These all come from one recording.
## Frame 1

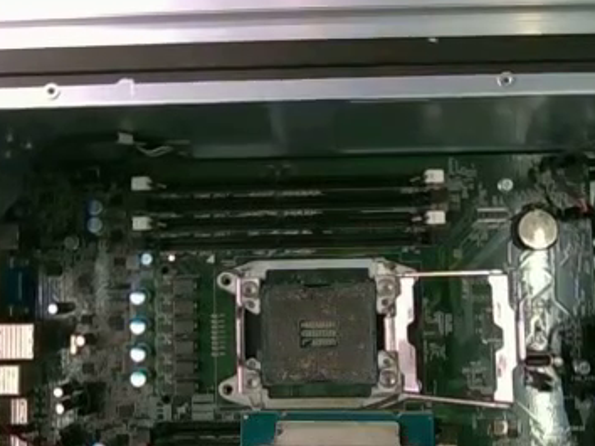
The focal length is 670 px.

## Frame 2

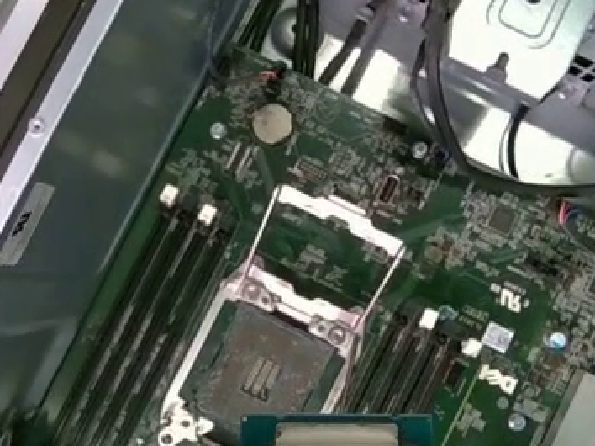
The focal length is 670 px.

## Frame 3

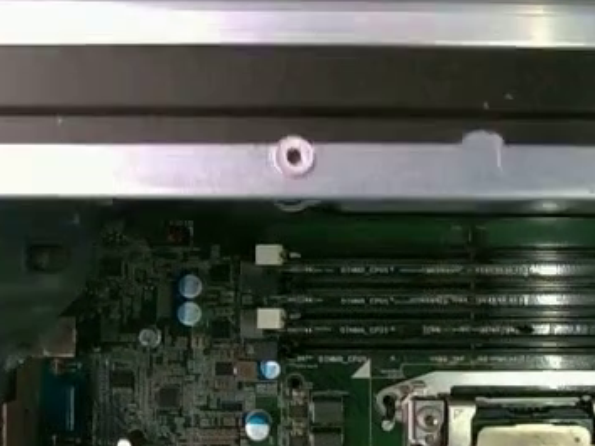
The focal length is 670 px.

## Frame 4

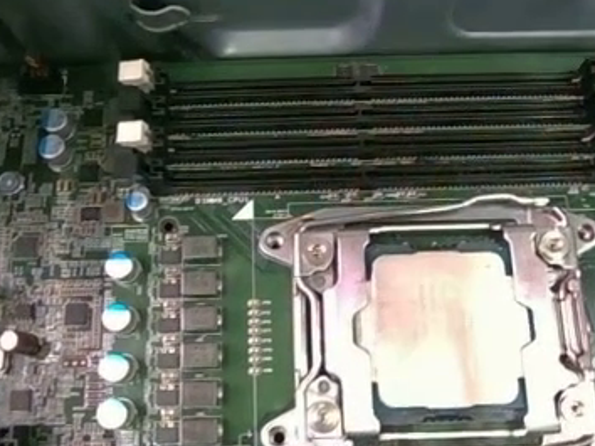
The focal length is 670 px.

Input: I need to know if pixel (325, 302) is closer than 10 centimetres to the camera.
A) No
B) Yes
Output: A
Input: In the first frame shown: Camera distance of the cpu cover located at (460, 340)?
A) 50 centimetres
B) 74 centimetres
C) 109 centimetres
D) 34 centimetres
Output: D
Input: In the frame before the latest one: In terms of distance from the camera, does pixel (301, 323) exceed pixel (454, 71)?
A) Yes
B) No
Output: A
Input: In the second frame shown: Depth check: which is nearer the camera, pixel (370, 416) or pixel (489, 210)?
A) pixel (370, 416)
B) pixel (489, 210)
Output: A
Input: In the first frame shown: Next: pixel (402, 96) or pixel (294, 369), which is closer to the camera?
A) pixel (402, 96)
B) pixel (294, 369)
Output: A
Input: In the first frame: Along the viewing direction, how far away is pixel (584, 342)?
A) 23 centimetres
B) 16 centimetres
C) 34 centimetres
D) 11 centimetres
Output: C
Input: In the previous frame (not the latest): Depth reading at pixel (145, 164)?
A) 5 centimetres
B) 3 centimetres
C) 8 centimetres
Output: C
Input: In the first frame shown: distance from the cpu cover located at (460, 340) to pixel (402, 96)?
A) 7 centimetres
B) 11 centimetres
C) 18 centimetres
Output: C
